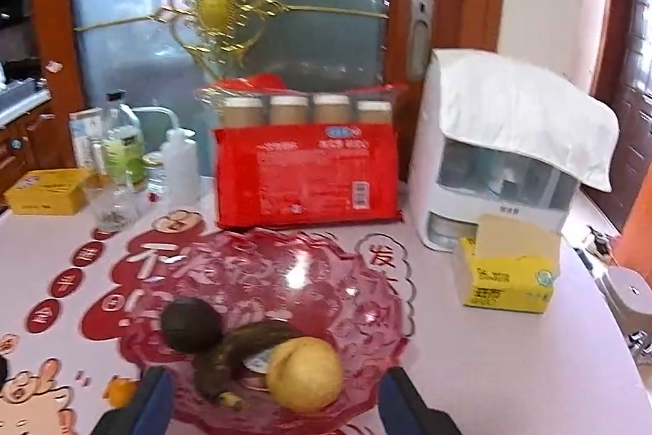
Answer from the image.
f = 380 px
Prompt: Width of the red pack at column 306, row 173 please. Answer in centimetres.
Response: 14.9 centimetres

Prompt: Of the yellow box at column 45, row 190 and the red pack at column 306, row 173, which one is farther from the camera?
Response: the yellow box

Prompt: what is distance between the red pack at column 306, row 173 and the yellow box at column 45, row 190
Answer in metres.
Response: 0.489 metres

